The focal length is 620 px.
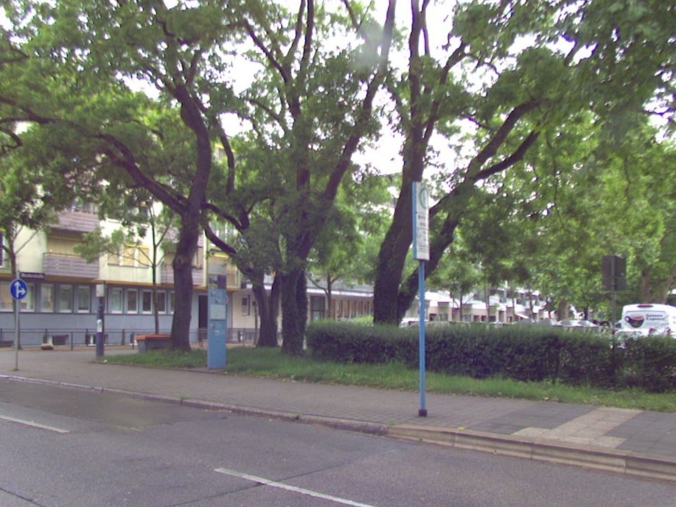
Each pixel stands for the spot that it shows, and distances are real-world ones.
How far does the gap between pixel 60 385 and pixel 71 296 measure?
88.4 ft

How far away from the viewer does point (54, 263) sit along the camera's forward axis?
118 ft

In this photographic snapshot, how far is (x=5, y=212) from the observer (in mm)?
23353

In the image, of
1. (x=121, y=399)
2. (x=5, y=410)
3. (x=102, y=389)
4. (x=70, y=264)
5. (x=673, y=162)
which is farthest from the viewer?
(x=70, y=264)

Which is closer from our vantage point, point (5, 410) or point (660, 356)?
point (5, 410)

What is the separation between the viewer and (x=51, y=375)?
15.9 m

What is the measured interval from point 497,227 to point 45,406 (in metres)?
14.5

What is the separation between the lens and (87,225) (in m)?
38.2

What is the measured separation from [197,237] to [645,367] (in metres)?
13.3

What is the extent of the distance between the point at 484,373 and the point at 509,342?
3.03 ft

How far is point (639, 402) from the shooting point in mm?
10304

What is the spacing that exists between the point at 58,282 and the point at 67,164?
18.3 metres

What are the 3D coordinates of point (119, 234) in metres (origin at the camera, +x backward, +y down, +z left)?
(-36.40, -1.13, 13.03)

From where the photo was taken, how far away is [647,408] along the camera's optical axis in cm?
995

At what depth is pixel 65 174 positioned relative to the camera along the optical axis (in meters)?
23.5

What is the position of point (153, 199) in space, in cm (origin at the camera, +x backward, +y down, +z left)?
(-2384, -204, 717)

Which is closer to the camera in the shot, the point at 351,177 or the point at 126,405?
the point at 126,405

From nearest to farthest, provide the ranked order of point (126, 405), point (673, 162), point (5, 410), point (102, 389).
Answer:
point (5, 410) < point (126, 405) < point (102, 389) < point (673, 162)

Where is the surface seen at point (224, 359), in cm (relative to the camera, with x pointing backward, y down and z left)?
(-1670, 280, 312)

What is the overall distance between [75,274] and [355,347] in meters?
26.7

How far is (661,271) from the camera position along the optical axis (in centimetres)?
5347

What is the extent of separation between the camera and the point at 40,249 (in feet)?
119

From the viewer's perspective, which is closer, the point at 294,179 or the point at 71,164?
the point at 71,164
